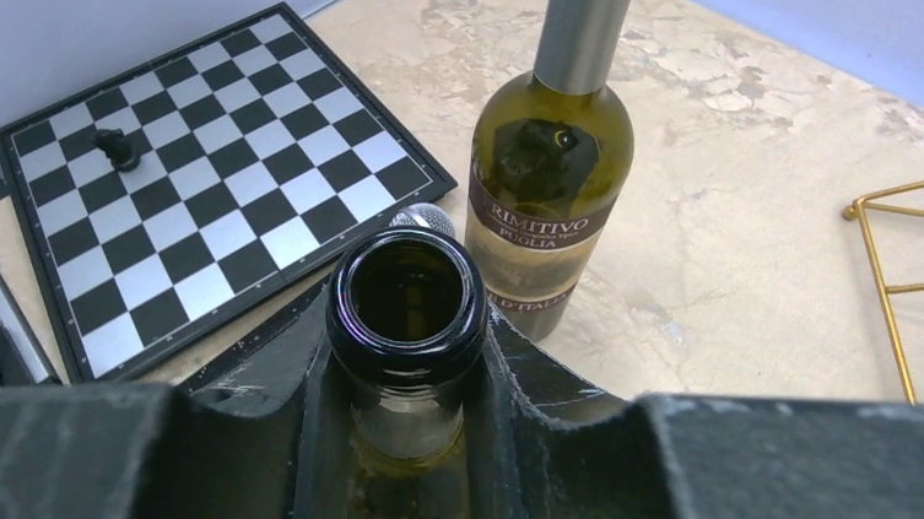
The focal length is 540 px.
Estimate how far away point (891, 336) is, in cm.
36.3
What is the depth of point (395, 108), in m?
0.519
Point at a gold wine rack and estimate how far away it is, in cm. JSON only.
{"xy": [864, 203], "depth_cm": 42.4}
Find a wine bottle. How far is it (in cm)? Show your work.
Location: (554, 139)
Opposite edges: (496, 93), (632, 152)
Span in the image = sqrt((632 - 496)^2 + (152 - 93)^2) = 148 px
Physical span: about 6.5 cm
Distance from the camera = focal length * physical span / span in the image = 540 * 6.5 / 148 = 23.7 cm
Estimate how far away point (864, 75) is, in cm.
51.8
